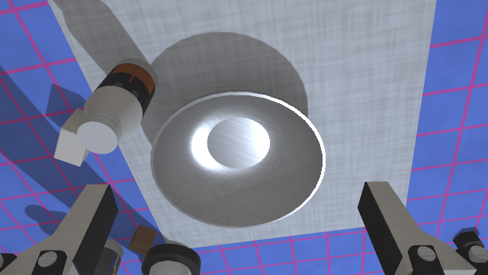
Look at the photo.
How far am I from the block near <70, 141>, measured at the fingertips? (Unit: centimetres) Digits only. 27.3
Measure the gap from the fingertips to the bowl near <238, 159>. (Unit: centimetres) Digits only. 27.1
Where does the bottle near <117, 105> sit, left or right, with respect to the gripper? left
How far is the cube near <142, 239> from the end effector fingertips? (Unit: centimetres) Digits only. 37.4
How far into the scene is the spot at pixel <255, 251>, counting from the camera? (Unit: centimetres) Digits only. 50.1
how far left or right do the fingers have to go to be in line with the spot at pixel <255, 251>
(Unit: centimetres) 2.3 right
